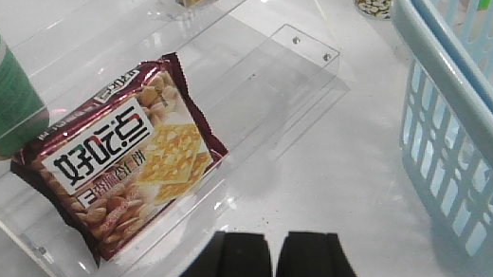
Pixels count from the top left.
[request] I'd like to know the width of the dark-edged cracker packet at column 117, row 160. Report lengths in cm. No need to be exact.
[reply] 13 centimetres
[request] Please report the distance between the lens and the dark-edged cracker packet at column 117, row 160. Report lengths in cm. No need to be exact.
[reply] 36 centimetres
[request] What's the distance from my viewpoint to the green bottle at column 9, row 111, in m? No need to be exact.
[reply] 0.32 metres
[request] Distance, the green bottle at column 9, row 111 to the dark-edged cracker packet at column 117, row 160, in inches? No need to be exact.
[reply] 3 inches
